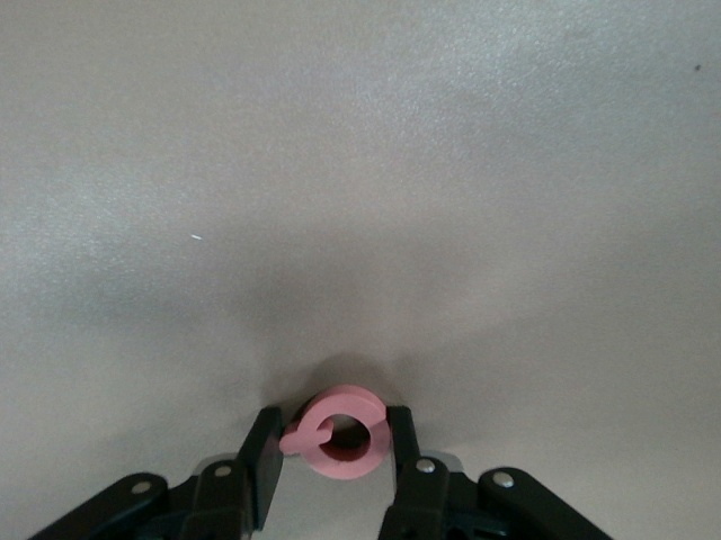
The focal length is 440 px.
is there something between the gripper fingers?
Yes, there is.
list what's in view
Two black gripper fingers with screws, a pink ring-like piece, and a plain gray-beige surface with a couple of tiny specks.
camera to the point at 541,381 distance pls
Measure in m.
0.152 m
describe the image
A black two-fingered gripper is around a pink ring-shaped piece with a small bar on it, over a plain grayish surface.
